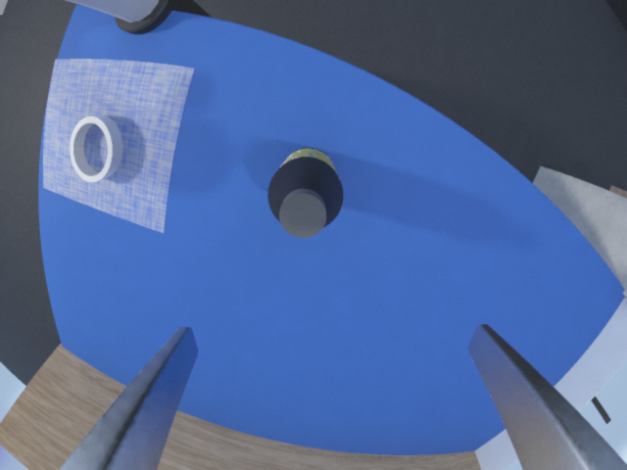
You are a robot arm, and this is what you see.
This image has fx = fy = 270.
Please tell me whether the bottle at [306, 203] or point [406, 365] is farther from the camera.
point [406, 365]
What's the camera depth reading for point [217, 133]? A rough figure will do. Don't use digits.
thirty centimetres
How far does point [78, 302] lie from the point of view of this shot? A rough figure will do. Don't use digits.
forty-one centimetres
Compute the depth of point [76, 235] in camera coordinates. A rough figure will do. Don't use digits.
thirty-five centimetres
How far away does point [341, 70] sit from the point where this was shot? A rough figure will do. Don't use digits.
twenty-seven centimetres
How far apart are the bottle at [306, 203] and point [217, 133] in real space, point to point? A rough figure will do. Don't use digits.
twenty centimetres
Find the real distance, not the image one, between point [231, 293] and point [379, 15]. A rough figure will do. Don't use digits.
ninety-nine centimetres
